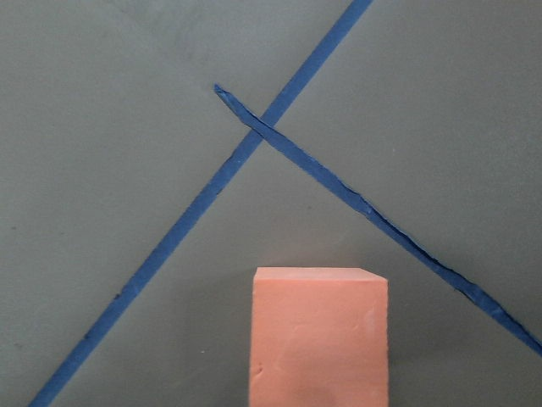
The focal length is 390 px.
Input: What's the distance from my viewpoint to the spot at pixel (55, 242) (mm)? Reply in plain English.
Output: The spot at pixel (55, 242) lies at roughly 239 millimetres from the camera.
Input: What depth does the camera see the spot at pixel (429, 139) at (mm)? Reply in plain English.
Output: The image puts the spot at pixel (429, 139) at a depth of 240 millimetres.
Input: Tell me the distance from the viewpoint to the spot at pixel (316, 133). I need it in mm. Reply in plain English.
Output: Along the camera's viewing axis, the spot at pixel (316, 133) is 241 millimetres out.
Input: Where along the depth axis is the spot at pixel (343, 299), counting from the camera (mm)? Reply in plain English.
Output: Looking through the camera, the spot at pixel (343, 299) is about 169 millimetres away.
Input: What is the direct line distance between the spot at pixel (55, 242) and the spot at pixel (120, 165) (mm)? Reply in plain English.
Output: Measured in 3D, the distance from the spot at pixel (55, 242) to the spot at pixel (120, 165) is 61 millimetres.
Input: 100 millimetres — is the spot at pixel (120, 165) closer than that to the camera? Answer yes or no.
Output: no
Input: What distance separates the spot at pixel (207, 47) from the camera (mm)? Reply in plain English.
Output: Seen from the camera, the spot at pixel (207, 47) lies at a depth of 246 millimetres.
